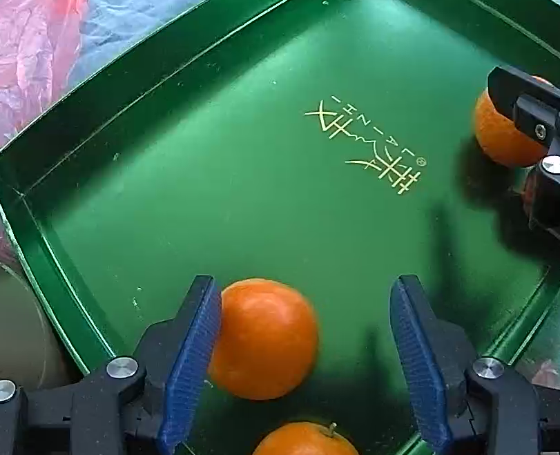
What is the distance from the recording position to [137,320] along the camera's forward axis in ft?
0.553

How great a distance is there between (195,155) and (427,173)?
0.357ft

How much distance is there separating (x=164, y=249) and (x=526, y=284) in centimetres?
15.6

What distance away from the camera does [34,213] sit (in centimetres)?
19.2

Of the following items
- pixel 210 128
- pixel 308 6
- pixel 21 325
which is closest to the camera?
pixel 21 325

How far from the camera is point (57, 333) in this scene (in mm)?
137

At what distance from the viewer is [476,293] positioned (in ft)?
0.520

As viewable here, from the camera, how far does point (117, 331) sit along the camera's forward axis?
16.7cm

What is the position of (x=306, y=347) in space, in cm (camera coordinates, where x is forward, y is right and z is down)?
(13.2, 0.8, 3.9)

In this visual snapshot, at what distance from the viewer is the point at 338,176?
186mm

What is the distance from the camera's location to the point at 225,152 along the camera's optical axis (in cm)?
19.7

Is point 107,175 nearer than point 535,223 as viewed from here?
No

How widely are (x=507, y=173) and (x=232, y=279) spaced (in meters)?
0.134

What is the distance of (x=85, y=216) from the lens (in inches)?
7.48

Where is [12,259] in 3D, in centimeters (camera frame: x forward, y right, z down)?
(16.7, -12.2, 1.8)

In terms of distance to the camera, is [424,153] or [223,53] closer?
[424,153]

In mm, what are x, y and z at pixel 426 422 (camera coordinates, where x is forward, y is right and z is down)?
(78, 29, 41)

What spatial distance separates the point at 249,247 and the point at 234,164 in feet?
0.137

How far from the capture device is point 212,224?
0.183 meters

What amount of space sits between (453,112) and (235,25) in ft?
0.438

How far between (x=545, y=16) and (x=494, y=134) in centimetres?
11.5

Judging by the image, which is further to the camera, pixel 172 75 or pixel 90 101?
pixel 172 75

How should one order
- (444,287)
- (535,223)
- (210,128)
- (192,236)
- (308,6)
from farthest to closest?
(308,6) > (210,128) > (192,236) > (444,287) > (535,223)
